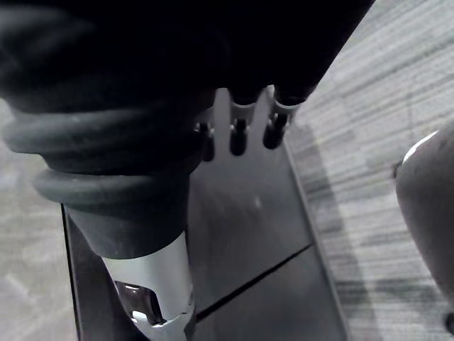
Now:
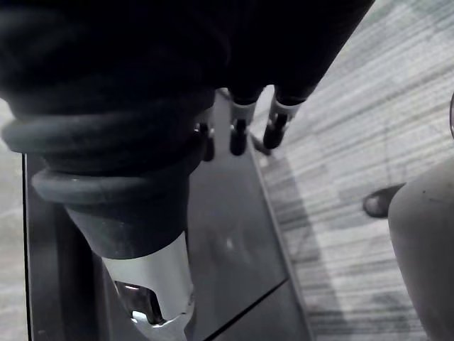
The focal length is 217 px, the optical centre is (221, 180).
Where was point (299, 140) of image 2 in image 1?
[324, 104]
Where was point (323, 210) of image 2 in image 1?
[347, 179]
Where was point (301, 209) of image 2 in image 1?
[324, 178]
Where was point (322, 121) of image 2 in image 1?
[350, 83]
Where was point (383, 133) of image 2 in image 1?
[419, 92]
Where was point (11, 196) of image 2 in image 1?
hidden
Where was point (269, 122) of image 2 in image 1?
on the gripper
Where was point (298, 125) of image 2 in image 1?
[323, 88]
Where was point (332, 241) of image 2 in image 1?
[356, 211]
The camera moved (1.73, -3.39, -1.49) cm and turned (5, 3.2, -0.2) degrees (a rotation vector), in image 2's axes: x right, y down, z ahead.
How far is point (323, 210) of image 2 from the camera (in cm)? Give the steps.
In image 1: (347, 179)
Lens distortion: small
With the camera's turn undone = (347, 179) rotated by (-5, -3.2, 0.2) degrees = (332, 198)
Disparity in y = 198 − 210 = -12 px
Pixels from centre = 198 − 180 = 18 px
Depth = (focal length × move down − pixels from centre × move ahead) ÷ disparity = (217 × (-3.39) − 18 × (-1.49)) ÷ (-12) = (-735.63 − (-26.82)) ÷ (-12) = -708.81 ÷ (-12) = 59.1 cm
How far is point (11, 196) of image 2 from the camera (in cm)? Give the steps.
In image 1: hidden, so can't triangulate
Estimated depth ≈ 14.1 cm
